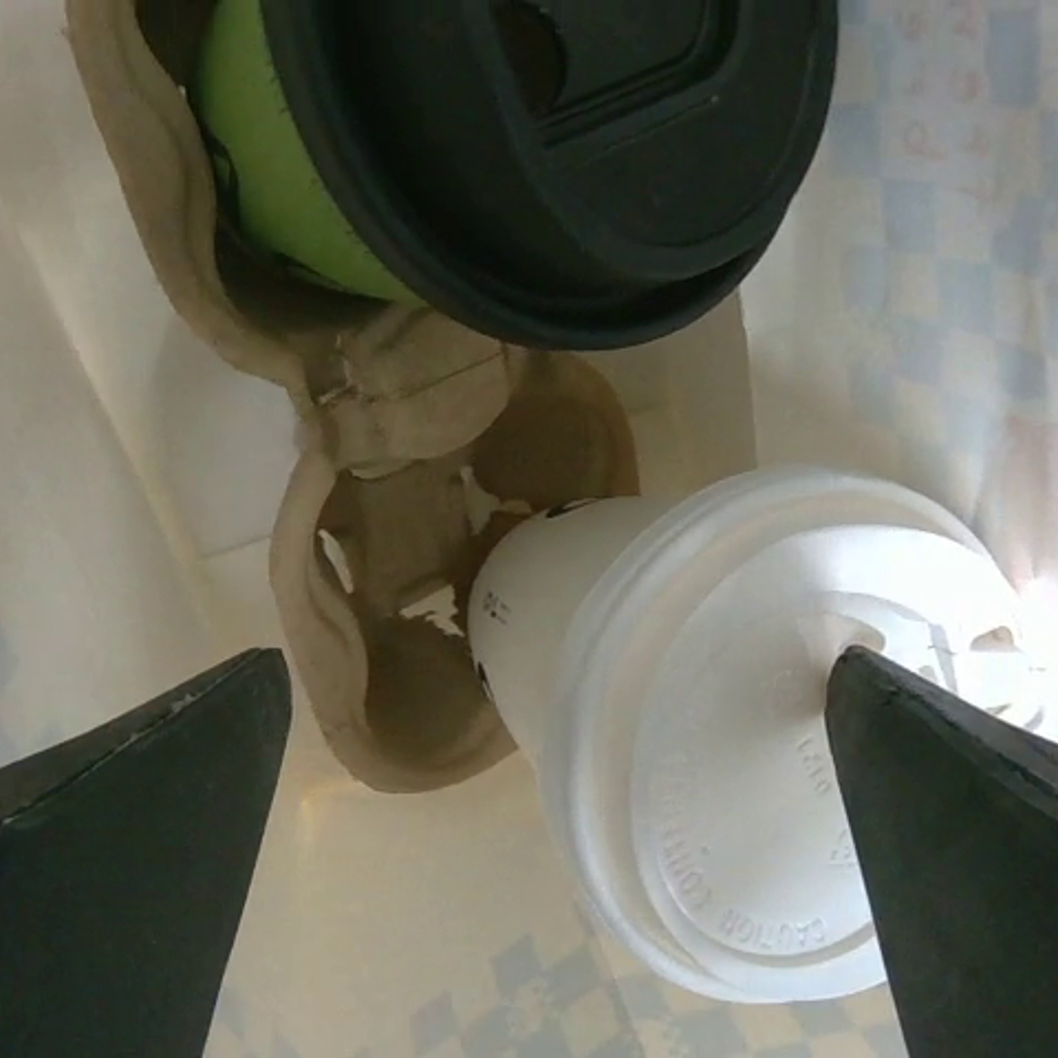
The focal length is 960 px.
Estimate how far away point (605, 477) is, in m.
0.237
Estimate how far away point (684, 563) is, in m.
0.136
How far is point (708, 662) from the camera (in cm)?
13.8
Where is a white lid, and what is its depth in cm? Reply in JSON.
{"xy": [799, 567], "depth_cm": 14.0}
